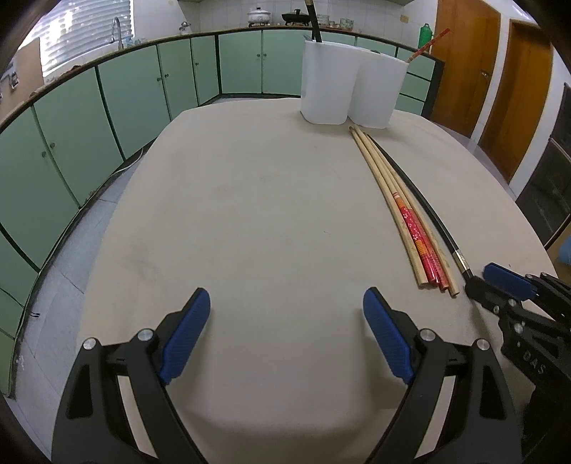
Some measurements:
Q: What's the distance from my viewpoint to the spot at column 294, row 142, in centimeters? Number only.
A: 24.9
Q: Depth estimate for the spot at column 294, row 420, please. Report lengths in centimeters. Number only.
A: 8.3
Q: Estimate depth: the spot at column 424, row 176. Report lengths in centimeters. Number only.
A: 22.4
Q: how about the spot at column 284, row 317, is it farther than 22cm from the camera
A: No.
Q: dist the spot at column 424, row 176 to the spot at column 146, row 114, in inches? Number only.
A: 61.9
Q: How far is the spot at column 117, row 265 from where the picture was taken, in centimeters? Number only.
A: 13.6
